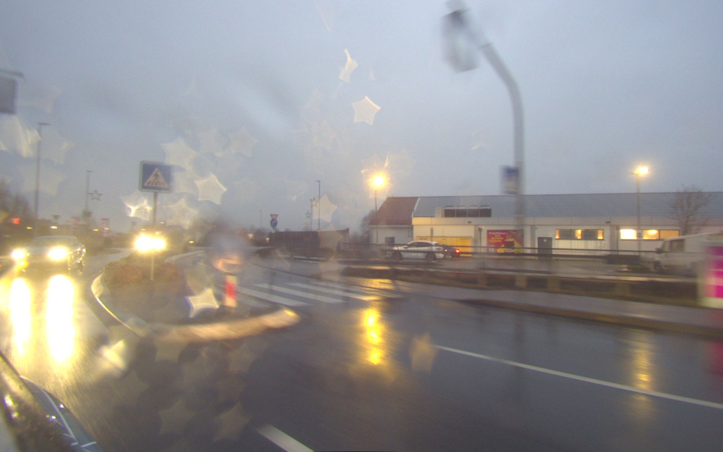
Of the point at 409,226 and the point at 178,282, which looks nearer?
the point at 178,282

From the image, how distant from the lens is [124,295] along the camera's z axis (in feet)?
32.0

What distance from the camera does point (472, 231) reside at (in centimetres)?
3801

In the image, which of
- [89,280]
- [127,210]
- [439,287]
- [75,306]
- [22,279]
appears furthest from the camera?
[22,279]

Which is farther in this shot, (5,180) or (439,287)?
(5,180)

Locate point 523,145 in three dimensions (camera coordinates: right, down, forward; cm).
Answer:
(459, -212, 1028)

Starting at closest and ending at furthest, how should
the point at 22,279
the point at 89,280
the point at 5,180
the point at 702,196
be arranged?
the point at 89,280, the point at 22,279, the point at 702,196, the point at 5,180

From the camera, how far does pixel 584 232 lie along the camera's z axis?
35471 mm

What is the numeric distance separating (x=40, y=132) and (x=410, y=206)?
40.6 meters

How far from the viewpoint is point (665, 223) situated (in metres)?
33.8

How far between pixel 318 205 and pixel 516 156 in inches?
1471

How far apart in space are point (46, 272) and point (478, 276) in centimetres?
1807

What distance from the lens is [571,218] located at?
1406 inches

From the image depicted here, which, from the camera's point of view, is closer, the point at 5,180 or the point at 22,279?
the point at 22,279

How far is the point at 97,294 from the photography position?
30.6 ft

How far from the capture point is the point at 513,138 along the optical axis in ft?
34.1

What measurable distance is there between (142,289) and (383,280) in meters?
7.84

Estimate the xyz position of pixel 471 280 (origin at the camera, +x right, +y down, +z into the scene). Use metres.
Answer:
(4.30, 1.99, 13.95)

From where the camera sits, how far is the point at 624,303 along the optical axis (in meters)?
8.49

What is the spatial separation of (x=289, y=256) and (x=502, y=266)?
330 inches

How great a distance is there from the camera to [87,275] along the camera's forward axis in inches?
598

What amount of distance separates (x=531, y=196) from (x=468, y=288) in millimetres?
3212

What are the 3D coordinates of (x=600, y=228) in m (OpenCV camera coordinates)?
(22.80, 0.29, 35.07)
